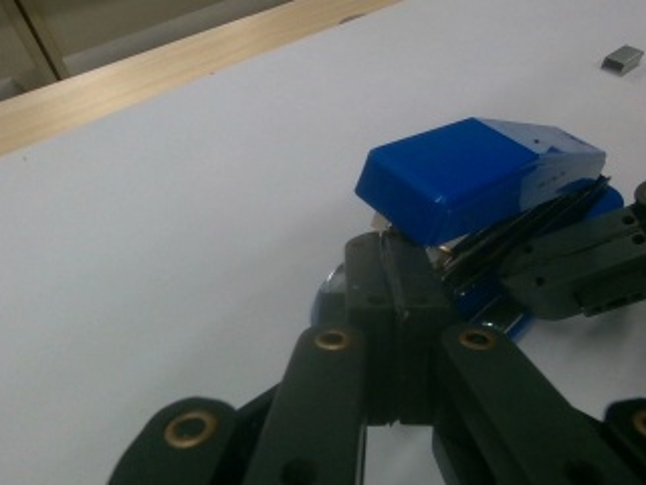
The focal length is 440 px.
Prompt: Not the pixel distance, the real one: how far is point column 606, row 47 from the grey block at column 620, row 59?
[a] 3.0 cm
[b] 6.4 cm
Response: [a]

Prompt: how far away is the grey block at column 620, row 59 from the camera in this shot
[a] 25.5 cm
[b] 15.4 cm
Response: [a]

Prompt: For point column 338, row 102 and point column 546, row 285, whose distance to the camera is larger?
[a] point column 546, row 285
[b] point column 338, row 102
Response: [b]

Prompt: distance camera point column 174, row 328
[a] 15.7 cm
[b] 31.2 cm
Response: [a]

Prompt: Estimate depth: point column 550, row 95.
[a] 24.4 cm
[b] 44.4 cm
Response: [a]

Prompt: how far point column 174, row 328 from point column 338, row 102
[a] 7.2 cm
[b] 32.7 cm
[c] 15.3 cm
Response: [c]

